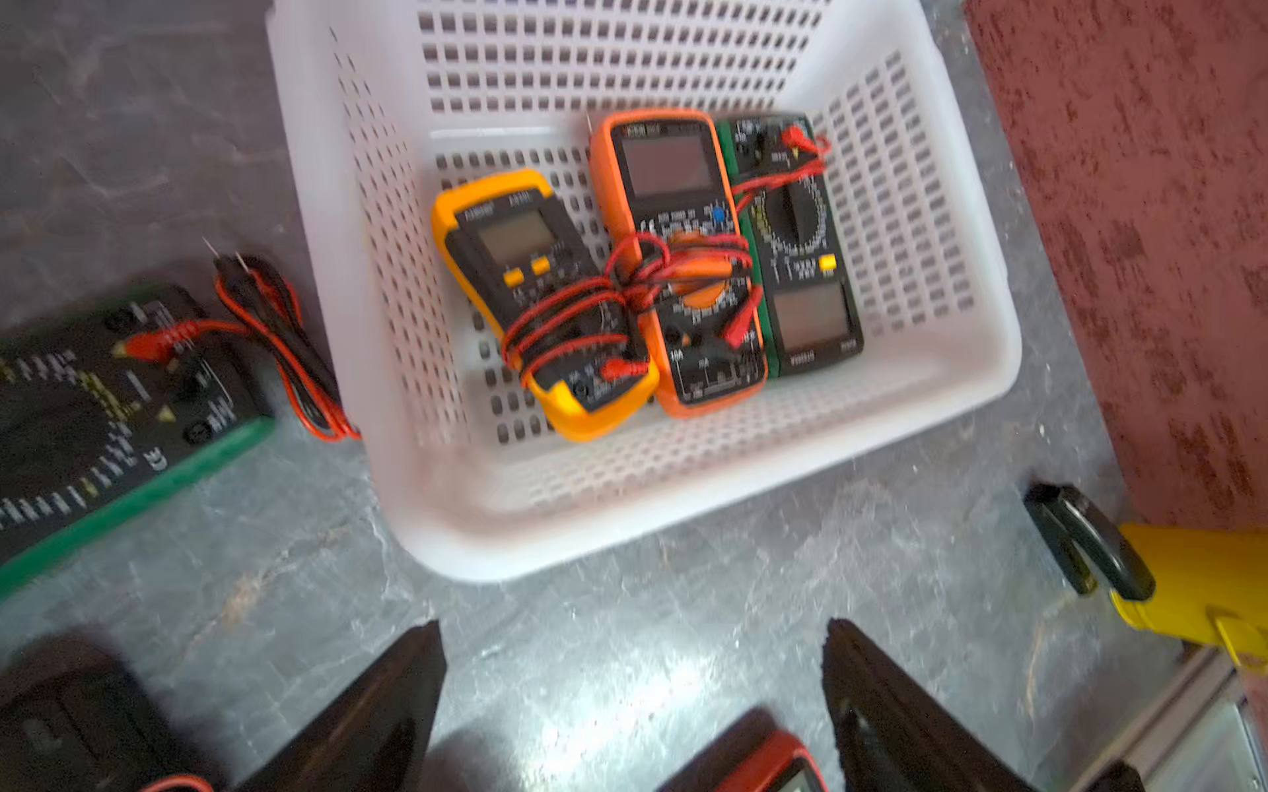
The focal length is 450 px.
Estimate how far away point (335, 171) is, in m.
0.158
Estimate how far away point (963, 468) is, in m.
0.385
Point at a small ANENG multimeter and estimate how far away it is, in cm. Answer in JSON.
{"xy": [808, 311], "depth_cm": 30.8}
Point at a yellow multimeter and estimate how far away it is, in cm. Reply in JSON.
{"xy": [508, 240], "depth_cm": 23.7}
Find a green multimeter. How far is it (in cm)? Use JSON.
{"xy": [116, 430], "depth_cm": 18.7}
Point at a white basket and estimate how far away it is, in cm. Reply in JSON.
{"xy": [433, 94], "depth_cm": 24.3}
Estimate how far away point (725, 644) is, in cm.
29.1
